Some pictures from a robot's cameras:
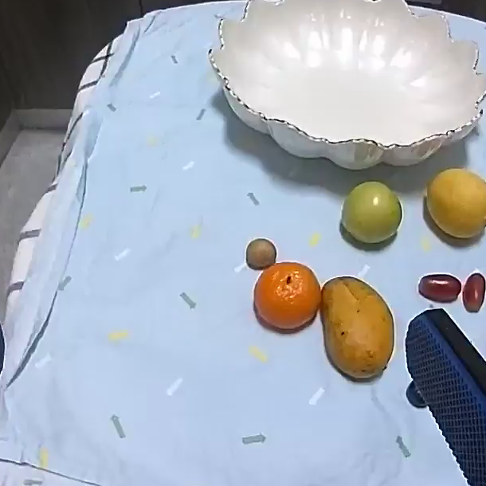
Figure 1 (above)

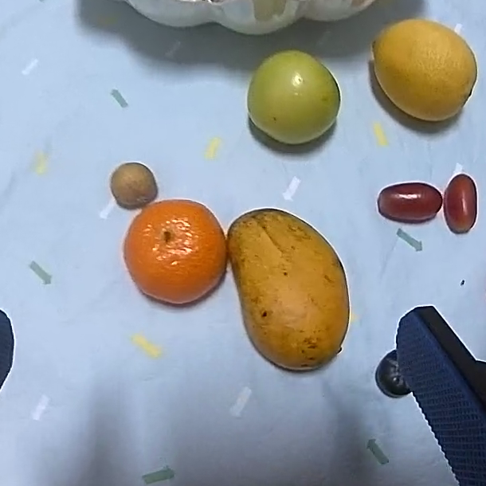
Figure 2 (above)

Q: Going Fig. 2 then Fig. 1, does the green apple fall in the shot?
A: yes
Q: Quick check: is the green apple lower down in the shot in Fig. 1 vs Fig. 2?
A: yes
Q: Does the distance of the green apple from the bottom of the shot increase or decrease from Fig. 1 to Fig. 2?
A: increase
